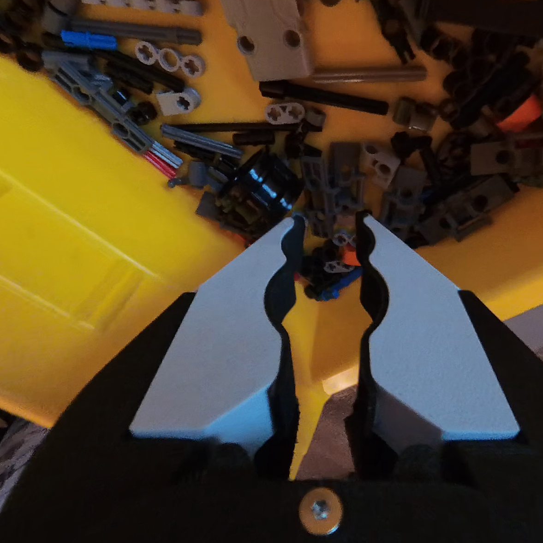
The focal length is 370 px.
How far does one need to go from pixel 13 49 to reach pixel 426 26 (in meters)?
0.138

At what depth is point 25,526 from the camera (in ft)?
0.200

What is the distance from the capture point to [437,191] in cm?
14.0

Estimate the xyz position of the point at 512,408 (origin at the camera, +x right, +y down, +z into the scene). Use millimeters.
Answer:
(44, 25, 62)

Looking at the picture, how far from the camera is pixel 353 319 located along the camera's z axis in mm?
169

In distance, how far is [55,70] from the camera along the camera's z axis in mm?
142

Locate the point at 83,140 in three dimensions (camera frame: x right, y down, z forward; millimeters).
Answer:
(-66, -49, 149)

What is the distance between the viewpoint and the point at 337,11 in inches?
4.52

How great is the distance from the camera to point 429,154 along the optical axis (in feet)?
0.433

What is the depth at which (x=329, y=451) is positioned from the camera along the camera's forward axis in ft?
6.077

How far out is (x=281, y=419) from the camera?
0.080 metres

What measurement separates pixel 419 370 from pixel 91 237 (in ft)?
0.374

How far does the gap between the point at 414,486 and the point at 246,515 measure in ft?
0.077

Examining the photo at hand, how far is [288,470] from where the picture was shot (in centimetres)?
14.4

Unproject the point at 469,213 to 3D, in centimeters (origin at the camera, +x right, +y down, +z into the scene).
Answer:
(7.8, -2.3, 13.2)
